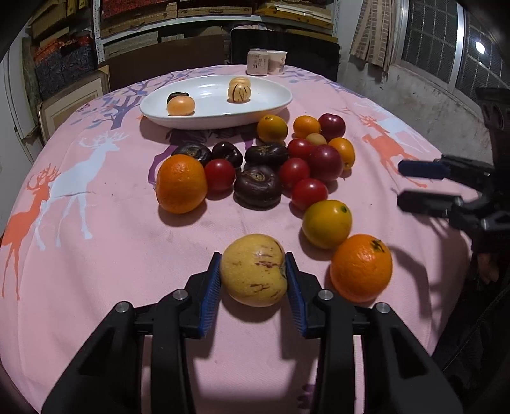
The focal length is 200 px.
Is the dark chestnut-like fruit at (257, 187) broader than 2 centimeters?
yes
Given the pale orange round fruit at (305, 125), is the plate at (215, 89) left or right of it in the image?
left
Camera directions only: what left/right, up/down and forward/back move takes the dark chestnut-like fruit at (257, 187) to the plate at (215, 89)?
left: 8.3 centimeters; up: 24.0 centimeters; forward: 19.9 centimeters
